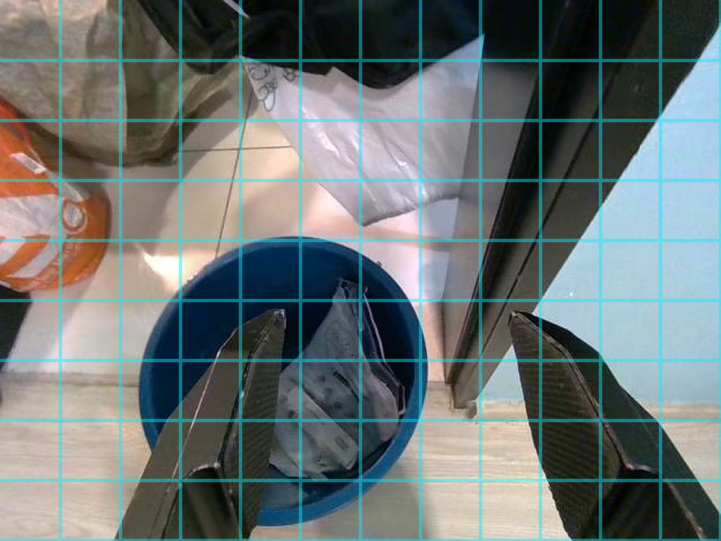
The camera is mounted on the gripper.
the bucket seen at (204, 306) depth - 21.3 inches.
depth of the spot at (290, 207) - 36.2 inches.
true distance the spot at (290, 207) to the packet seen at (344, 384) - 16.3 inches.
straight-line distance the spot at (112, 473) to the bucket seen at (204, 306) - 15.3 inches.
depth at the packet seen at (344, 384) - 25.3 inches.
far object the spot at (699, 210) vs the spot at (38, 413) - The spot at (38, 413).
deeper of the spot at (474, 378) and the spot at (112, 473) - The spot at (112, 473).
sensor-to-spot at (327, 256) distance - 21.1 inches.
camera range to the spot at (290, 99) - 24.0 inches.
